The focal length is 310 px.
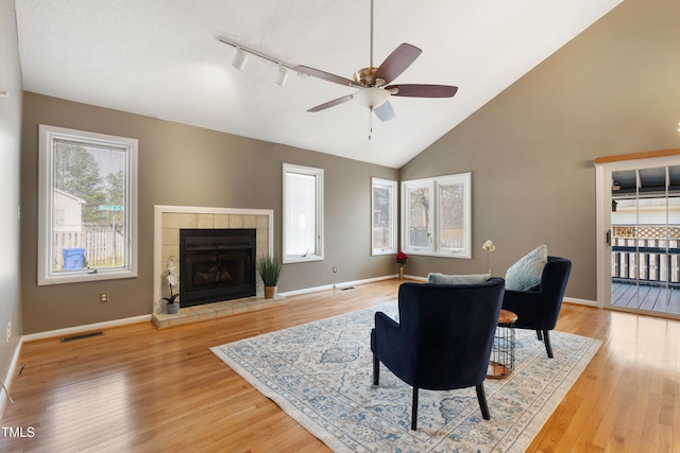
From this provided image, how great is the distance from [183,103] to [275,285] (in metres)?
2.83

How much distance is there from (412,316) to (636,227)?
4594 mm

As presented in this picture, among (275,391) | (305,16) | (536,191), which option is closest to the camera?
(275,391)

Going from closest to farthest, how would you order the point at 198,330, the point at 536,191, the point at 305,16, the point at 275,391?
the point at 275,391 → the point at 305,16 → the point at 198,330 → the point at 536,191

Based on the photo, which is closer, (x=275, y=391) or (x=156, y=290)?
(x=275, y=391)

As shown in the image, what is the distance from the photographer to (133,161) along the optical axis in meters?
3.83

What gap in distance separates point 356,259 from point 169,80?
4336mm

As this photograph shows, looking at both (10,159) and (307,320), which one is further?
(307,320)

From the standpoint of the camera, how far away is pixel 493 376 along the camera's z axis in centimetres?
250

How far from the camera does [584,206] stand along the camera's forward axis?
185 inches

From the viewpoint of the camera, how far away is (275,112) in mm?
4418

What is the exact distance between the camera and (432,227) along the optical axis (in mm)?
6488

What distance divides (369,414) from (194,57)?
366cm

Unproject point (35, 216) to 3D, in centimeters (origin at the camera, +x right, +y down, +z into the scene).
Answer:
(-319, -10, 324)

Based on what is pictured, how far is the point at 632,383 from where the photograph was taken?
2.42m

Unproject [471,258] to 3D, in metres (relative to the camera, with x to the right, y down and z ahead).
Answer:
(2.51, 0.61, 5.90)

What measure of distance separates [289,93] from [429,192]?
3715 millimetres

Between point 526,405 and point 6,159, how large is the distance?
4125 millimetres

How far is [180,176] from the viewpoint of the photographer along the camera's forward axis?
4.19 metres

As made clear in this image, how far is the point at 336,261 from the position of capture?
5992 mm

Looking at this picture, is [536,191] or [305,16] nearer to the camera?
[305,16]

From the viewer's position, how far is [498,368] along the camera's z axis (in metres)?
2.62

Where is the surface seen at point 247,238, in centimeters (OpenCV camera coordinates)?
(-145, 18, 482)
